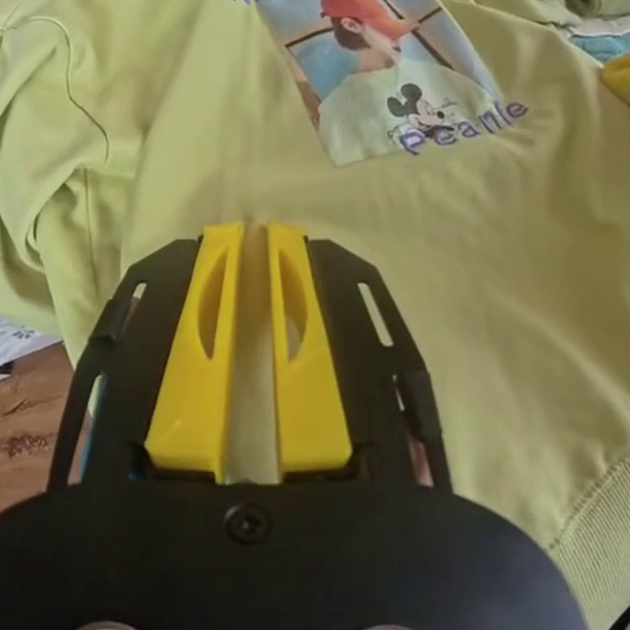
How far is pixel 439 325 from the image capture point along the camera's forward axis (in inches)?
8.13

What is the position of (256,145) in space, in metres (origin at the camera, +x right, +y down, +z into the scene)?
(-0.035, -0.105, 0.218)

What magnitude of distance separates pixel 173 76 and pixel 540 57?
29.7 cm

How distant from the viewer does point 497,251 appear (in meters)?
0.225

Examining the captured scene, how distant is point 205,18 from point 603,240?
0.326 meters

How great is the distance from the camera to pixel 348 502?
0.189ft

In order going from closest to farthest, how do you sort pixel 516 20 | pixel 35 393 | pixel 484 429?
pixel 484 429 → pixel 516 20 → pixel 35 393

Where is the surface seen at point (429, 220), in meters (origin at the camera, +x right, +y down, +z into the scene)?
(0.072, -0.056, 0.226)

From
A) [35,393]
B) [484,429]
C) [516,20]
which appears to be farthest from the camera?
[35,393]

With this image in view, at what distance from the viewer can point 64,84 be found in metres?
0.202

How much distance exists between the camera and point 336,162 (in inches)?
8.94

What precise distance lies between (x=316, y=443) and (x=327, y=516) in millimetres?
16

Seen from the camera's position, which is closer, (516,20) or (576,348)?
(576,348)

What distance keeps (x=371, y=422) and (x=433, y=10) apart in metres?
0.347

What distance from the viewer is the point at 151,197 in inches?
7.77

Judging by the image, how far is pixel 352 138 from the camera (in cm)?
23.2

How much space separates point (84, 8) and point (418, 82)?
294mm

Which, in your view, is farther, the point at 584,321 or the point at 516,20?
the point at 516,20

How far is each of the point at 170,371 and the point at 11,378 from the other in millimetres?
1002

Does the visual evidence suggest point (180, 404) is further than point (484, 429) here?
No

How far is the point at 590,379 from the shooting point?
0.648ft

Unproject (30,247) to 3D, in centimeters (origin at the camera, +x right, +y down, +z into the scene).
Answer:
(-17.8, -3.4, 19.4)

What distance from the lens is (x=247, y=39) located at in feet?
0.755
